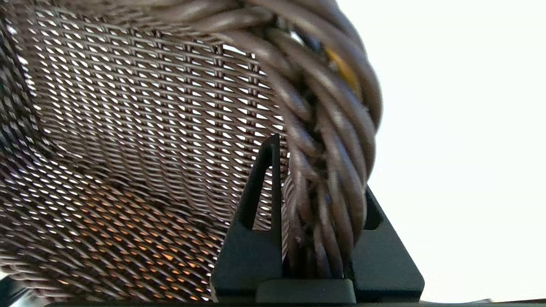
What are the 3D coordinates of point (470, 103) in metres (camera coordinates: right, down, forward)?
(0.163, -0.042, 0.227)

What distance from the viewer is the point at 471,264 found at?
28.6cm

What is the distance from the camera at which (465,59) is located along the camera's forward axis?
21.5 centimetres

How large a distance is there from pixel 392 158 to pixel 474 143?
69 mm

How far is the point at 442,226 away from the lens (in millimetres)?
283

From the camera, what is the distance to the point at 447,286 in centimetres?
31.0

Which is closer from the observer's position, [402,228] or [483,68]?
[483,68]

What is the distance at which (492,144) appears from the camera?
0.764 feet

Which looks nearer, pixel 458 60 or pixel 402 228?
pixel 458 60

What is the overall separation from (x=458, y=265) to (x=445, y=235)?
0.040 meters

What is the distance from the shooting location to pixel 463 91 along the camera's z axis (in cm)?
22.5

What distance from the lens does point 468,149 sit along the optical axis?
24.2 cm

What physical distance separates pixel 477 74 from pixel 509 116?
0.141ft

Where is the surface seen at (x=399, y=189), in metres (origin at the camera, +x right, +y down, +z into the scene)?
(0.131, 0.037, 0.286)

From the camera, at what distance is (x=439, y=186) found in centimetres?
26.7

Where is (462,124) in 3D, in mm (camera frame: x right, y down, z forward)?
(163, -25, 236)

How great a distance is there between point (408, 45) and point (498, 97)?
0.268 feet

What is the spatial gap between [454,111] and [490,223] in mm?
118

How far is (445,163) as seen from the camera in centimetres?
25.5

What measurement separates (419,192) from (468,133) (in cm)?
7.3

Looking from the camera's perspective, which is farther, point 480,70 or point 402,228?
point 402,228
